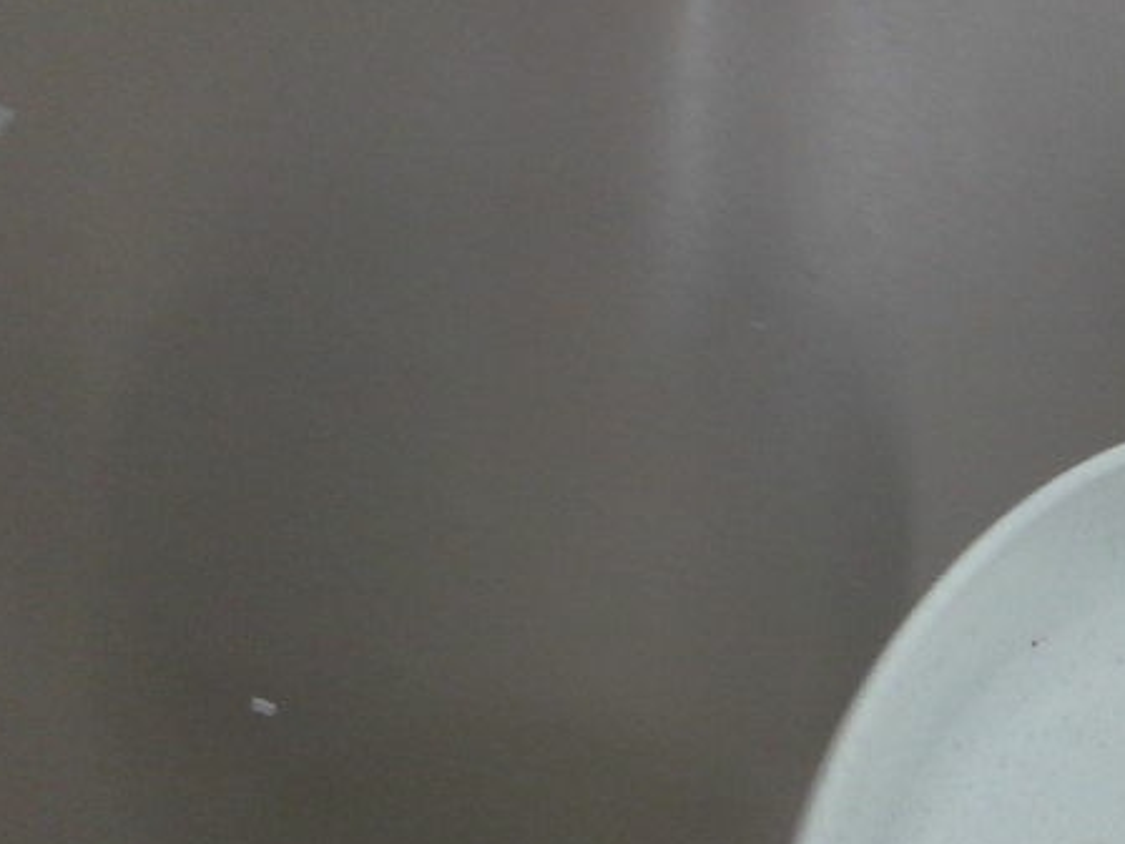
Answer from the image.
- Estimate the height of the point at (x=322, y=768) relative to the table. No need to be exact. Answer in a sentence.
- Its height is 0 cm.
